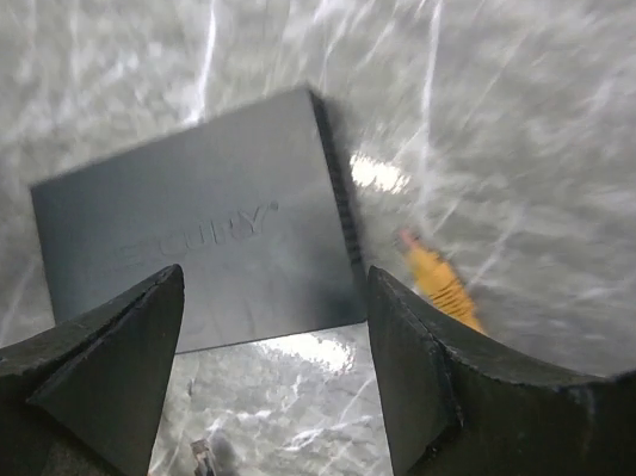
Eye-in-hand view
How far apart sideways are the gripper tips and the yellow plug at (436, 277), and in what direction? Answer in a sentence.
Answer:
The side offset from the fingertips to the yellow plug at (436, 277) works out to 0.067m to the right.
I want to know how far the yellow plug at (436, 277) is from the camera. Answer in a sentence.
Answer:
From where the picture was taken, the yellow plug at (436, 277) is about 0.197m away.
